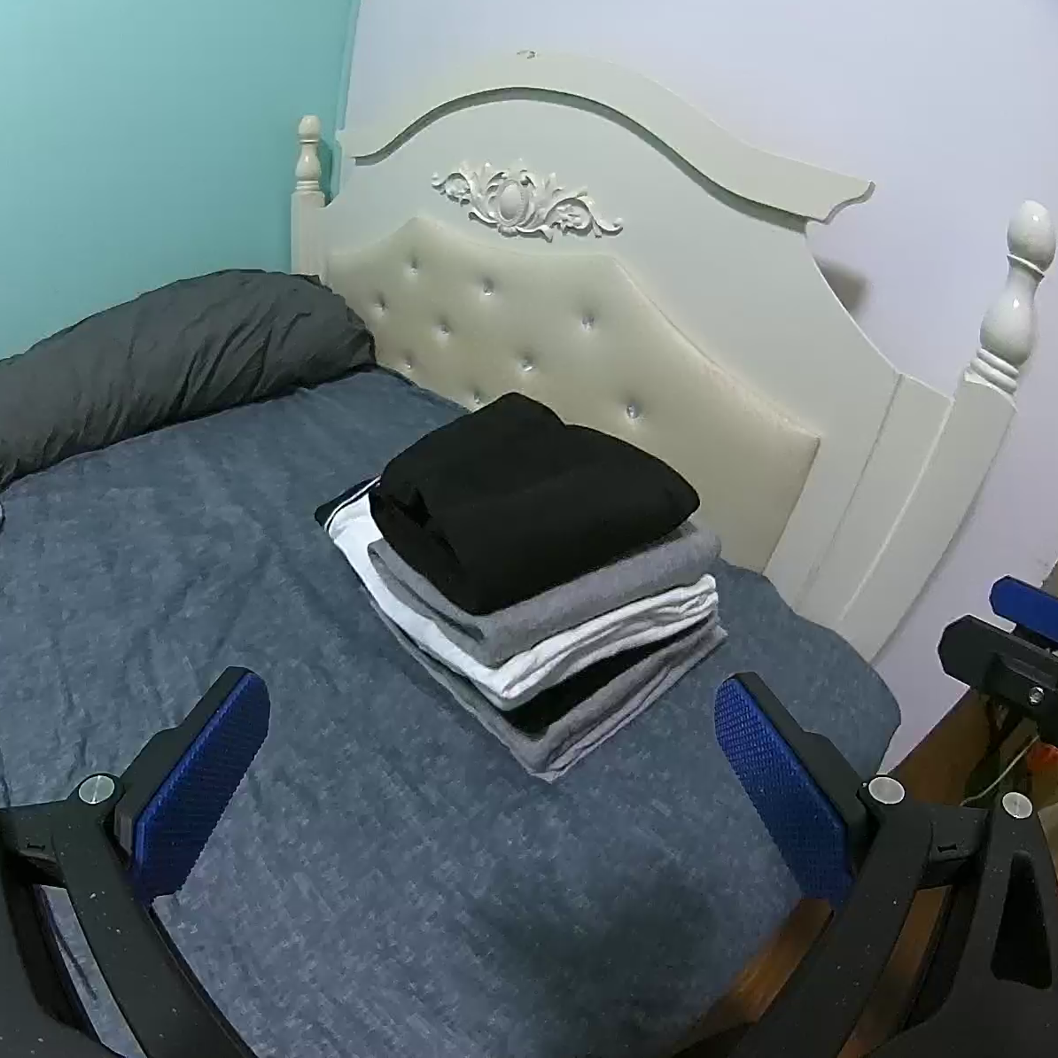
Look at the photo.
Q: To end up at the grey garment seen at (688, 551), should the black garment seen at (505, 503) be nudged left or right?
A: right
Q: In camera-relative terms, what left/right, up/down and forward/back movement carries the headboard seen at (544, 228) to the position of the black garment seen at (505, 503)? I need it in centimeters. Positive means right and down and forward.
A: [-6.9, 40.5, -33.0]
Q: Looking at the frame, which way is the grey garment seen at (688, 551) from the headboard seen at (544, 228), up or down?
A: down
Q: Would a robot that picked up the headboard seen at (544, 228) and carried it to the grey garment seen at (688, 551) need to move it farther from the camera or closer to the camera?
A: closer
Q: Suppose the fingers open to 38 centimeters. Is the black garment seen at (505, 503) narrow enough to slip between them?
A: Yes
